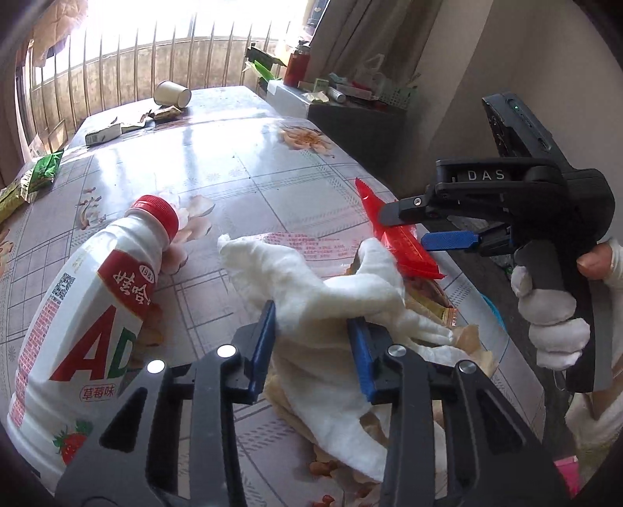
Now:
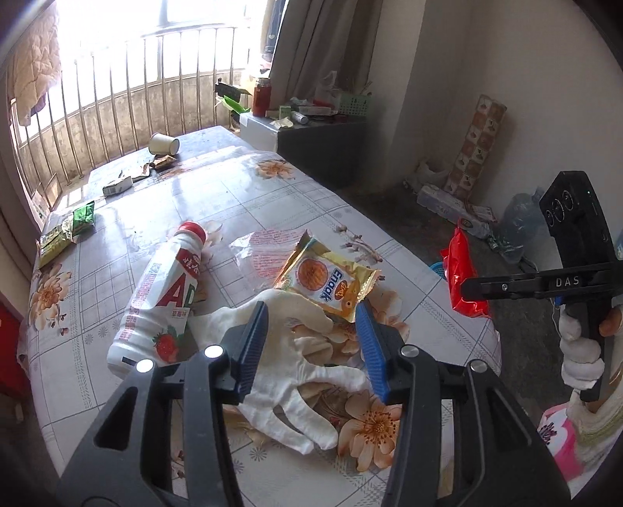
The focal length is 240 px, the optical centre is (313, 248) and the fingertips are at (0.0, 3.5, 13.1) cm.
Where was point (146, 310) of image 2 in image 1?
[36, 383]
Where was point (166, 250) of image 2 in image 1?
[91, 249]
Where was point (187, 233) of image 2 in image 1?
[141, 217]
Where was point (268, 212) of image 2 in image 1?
[289, 198]
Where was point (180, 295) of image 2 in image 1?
[101, 356]
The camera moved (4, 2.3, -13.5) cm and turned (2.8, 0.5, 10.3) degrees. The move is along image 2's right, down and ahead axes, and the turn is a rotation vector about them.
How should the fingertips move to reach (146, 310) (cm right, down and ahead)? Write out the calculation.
Match in image 1: (36, 383)
Lens distortion: too large to triangulate
Depth by eye: about 16.1 cm
Right of the camera: about -14.0 cm
Down from the camera: about 5.2 cm
From the fingertips = (right, down, depth) - fingertips = (-14.0, 5.2, 16.1) - (0.0, 3.5, 13.1) = (-14.0, 1.7, 3.0) cm
Between the fingers? no
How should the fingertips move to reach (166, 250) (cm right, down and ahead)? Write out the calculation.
Match in image 1: (91, 249)
Lens distortion: too large to triangulate
Depth by eye: about 21.8 cm
Right of the camera: about -15.5 cm
Down from the camera: about 0.2 cm
From the fingertips = (right, down, depth) - fingertips = (-15.5, 0.2, 21.8) - (0.0, 3.5, 13.1) = (-15.5, -3.3, 8.7) cm
Between the fingers? no
